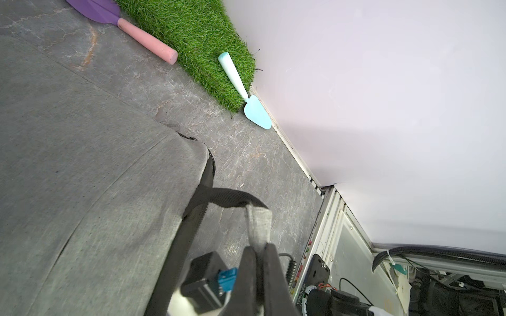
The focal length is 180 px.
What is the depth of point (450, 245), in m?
0.510
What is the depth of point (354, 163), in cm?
52.2
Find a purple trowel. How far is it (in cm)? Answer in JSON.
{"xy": [101, 11], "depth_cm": 30.0}
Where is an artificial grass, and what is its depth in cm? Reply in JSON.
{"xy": [192, 24], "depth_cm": 37.0}
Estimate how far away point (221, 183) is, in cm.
36.5
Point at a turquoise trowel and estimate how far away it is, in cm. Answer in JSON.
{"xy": [255, 112], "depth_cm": 45.5}
